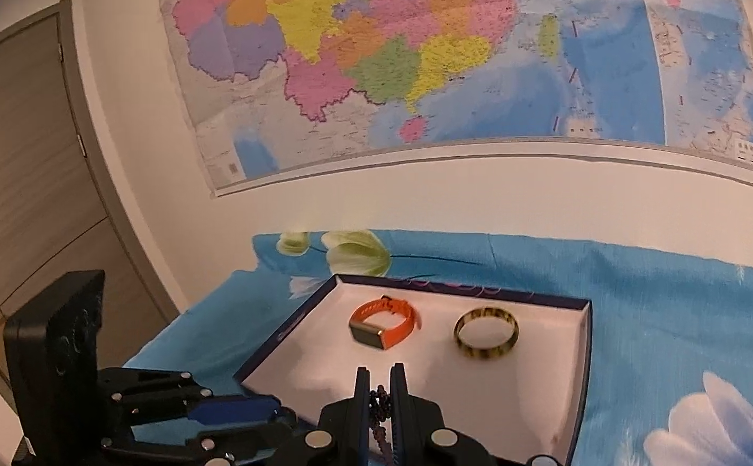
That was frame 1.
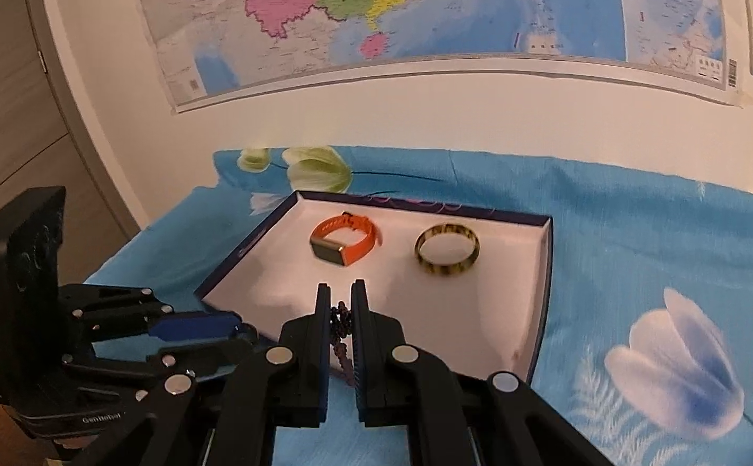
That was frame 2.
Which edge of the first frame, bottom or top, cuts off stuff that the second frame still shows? bottom
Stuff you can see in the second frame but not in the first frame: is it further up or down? down
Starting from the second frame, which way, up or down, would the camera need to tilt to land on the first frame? up
